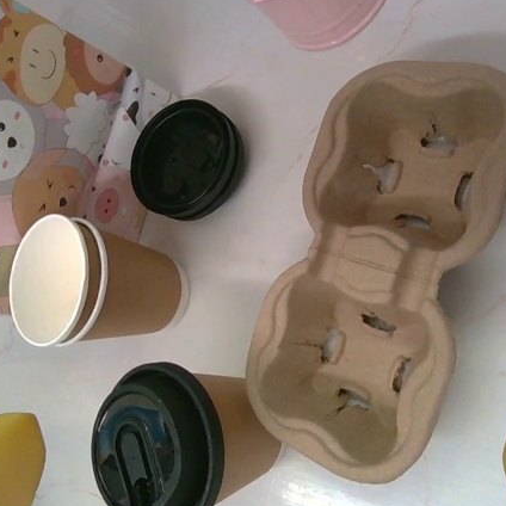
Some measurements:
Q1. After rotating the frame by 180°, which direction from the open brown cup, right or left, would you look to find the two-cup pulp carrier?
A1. Left.

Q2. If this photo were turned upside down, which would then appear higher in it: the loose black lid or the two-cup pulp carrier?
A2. The two-cup pulp carrier.

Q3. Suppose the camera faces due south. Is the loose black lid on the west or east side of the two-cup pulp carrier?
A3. East.

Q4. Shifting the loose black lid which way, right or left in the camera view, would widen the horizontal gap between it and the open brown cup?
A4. Right.

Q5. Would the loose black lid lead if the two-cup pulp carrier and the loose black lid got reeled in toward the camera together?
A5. No.

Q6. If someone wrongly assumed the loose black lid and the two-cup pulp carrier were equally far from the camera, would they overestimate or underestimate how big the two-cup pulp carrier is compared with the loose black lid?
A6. Overestimate.

